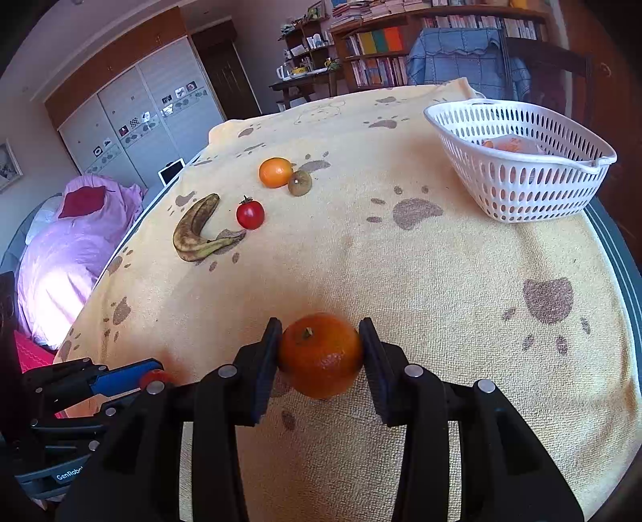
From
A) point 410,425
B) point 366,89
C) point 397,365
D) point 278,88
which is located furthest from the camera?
point 278,88

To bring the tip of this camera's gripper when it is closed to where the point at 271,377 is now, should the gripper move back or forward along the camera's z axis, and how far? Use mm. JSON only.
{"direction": "back", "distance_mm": 39}

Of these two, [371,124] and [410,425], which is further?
[371,124]

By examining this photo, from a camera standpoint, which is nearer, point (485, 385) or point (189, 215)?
point (485, 385)

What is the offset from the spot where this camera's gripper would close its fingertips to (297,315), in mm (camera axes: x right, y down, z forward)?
(-15, -1, 37)

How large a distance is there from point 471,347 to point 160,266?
326 mm

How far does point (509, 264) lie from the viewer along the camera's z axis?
0.14 m

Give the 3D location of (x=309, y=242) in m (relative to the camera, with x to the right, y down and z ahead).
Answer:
(-0.007, -0.018, 0.214)

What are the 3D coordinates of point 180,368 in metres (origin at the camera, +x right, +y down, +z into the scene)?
(-0.108, 0.082, 0.160)

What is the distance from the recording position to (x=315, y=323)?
0.10 meters

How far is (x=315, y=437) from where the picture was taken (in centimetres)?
10.8

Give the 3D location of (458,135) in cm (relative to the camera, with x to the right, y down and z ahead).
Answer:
(15.5, -14.2, 21.5)

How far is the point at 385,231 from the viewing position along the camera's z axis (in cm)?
19.7

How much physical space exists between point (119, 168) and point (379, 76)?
3.54 metres

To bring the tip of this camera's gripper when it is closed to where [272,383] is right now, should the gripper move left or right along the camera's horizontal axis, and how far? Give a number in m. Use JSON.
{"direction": "left", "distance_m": 0.019}

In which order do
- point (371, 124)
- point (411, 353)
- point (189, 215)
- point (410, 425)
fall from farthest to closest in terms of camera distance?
point (371, 124), point (189, 215), point (411, 353), point (410, 425)

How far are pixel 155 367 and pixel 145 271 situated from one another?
0.606ft

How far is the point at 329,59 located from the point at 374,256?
102.11 inches

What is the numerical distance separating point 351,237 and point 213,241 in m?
0.14

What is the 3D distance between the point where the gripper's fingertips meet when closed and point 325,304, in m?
0.04

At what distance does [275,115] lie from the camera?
1.728ft

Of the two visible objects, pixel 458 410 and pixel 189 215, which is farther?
pixel 189 215

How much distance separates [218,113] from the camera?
9.412ft

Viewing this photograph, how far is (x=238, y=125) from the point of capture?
0.55m

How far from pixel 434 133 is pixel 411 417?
34.6 cm

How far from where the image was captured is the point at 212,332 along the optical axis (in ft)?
0.58

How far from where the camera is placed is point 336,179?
0.27 metres
